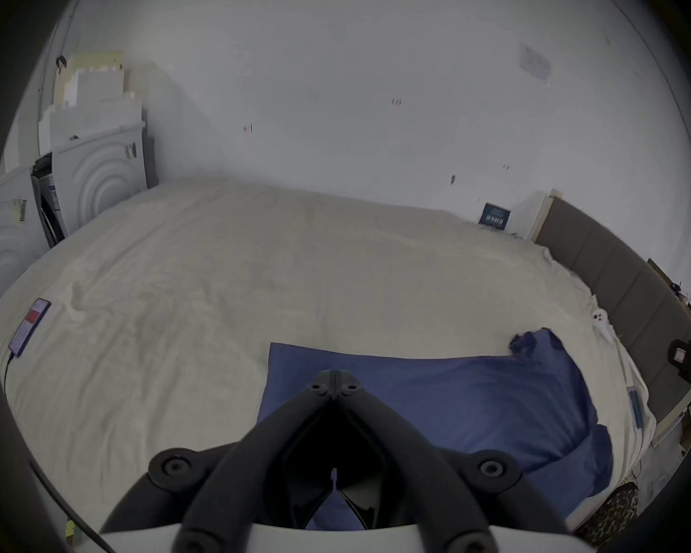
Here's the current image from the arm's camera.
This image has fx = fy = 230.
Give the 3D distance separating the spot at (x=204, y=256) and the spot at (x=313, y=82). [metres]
0.844
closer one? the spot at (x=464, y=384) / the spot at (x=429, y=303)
spot at (x=464, y=384)
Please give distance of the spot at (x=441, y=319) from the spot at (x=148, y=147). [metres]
1.596
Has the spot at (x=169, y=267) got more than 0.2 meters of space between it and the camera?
yes
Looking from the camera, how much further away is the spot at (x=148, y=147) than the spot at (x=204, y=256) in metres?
0.399
